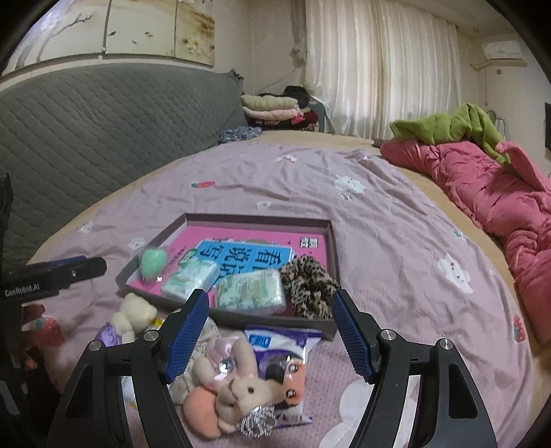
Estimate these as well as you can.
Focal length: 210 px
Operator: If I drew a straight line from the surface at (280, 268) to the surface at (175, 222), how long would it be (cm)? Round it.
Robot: 25 centimeters
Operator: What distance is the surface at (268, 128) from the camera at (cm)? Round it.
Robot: 175 centimeters
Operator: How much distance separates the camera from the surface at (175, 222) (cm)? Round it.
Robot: 40 centimeters
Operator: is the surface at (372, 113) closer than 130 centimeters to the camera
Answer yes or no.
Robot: no
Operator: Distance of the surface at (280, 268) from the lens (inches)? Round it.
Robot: 11 inches
